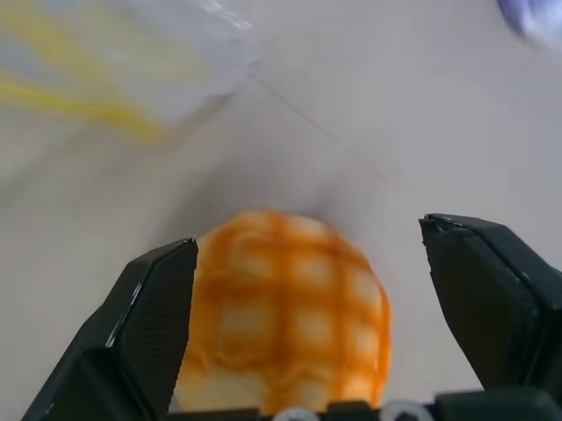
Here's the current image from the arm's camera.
| measured distance the spot at pixel (472, 270) to the spot at pixel (315, 113) (cm) | 14.0 |
| the spot at pixel (370, 375) camera depth (cm) | 11.1 |
| depth reading for the spot at pixel (315, 113) (cm) | 19.4 |
| foreground pick, the spot at pixel (254, 310) vs the spot at pixel (236, 96) | spot at pixel (254, 310) |
| 3D distance between the spot at pixel (385, 355) and the spot at pixel (236, 96) (cm) | 13.7 |
